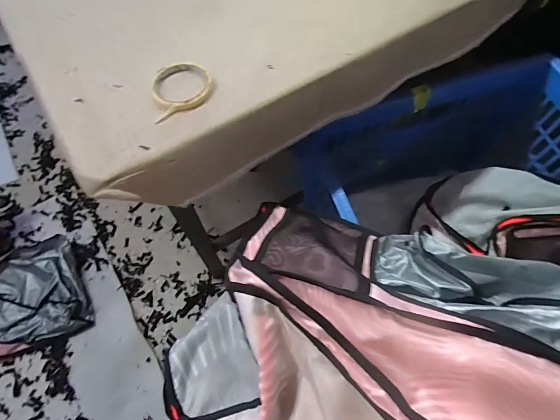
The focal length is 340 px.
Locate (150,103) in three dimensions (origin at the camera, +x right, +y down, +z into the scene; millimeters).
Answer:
(-200, -165, 526)

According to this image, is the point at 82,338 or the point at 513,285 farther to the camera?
the point at 82,338

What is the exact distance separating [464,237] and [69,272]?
1152 mm

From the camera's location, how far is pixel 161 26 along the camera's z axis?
58.0 cm

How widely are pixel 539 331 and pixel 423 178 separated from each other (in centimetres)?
66.1

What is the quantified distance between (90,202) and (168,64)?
3.021 feet

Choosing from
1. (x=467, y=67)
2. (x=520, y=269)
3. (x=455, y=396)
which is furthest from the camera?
(x=467, y=67)

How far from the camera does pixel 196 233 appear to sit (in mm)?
860

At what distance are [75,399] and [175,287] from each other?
1.322ft

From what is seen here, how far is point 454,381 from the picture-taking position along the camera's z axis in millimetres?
344

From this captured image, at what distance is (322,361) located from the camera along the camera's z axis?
1.215ft

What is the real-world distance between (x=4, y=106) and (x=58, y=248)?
79.9cm

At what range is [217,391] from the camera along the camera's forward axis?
1.526 feet

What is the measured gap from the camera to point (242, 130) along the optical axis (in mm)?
569

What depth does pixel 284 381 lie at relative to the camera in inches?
16.28

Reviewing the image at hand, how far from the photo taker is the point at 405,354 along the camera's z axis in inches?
14.36

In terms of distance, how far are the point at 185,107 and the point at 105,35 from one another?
217mm

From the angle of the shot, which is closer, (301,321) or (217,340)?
(301,321)

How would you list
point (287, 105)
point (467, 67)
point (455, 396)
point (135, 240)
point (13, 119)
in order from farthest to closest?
point (13, 119) → point (135, 240) → point (467, 67) → point (287, 105) → point (455, 396)

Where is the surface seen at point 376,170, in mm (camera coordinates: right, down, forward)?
(269, -110, 953)

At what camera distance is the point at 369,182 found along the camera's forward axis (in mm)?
964

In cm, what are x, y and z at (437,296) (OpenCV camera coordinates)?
(20.6, 11.2, 44.4)

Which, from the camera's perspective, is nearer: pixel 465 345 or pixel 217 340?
pixel 465 345
